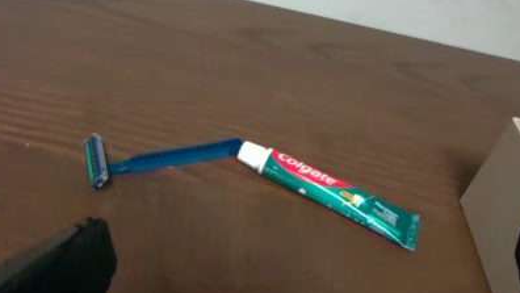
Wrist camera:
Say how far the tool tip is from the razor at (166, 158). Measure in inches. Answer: The razor at (166, 158) is 9.9 inches away.
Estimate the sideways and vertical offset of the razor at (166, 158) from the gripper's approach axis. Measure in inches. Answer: Move the gripper 4.2 inches to the left and 4.7 inches down.
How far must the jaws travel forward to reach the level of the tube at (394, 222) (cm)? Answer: The tube at (394, 222): 16.6 centimeters.
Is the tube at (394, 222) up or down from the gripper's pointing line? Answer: For pointing at the tube at (394, 222), the required vertical shift in the gripper frame is down.
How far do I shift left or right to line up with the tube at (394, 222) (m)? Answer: 0.065 meters to the right, roughly.
